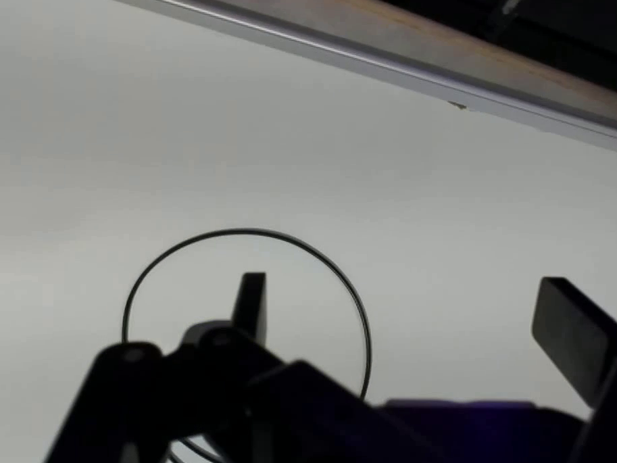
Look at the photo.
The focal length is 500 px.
Quick one: the surface at (482, 92) nearer the lens than the surface at (168, 295)? Write 1 for yes and 0 for no.
1

Estimate the distance from the camera to the surface at (261, 245).
421 mm

How much distance separates the camera from the surface at (417, 313)?
419 mm

